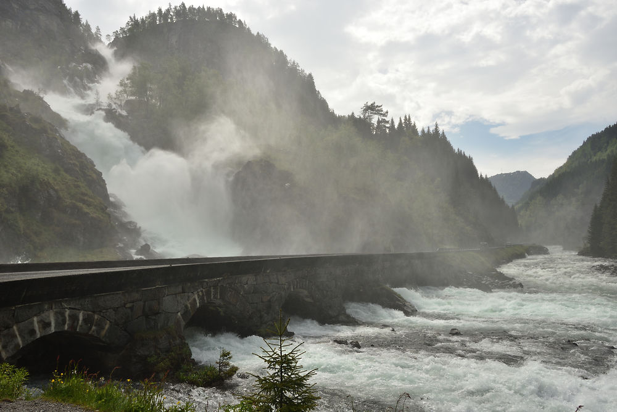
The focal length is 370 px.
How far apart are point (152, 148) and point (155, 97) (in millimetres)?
19300

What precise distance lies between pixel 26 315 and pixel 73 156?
40.9 meters

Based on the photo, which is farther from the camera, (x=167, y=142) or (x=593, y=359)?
(x=167, y=142)

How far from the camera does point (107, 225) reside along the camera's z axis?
121 ft

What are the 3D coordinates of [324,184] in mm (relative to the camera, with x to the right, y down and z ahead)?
(2725, -3687, 63281)

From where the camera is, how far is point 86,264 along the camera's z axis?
603 inches

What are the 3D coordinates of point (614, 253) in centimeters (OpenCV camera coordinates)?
(5157, 795, 6150)

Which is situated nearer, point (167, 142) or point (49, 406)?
point (49, 406)

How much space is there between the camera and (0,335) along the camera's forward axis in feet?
21.0

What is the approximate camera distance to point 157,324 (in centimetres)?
985

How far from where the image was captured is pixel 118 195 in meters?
49.7

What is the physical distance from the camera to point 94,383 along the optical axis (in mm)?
6652

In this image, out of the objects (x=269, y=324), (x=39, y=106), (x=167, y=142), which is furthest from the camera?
(x=167, y=142)

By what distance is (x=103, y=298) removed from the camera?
848 cm

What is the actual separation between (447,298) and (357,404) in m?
20.9

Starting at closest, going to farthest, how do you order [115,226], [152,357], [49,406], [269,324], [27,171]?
1. [49,406]
2. [152,357]
3. [269,324]
4. [27,171]
5. [115,226]

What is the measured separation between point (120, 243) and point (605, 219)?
270ft

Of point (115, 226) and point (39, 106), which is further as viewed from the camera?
point (39, 106)

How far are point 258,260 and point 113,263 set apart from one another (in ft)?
23.3

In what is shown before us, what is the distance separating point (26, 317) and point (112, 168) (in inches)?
2127

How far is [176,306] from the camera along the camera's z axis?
34.7ft

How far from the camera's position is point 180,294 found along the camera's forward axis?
1079 cm

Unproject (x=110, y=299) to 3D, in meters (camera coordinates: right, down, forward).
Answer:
(-4.69, 2.22, 8.66)
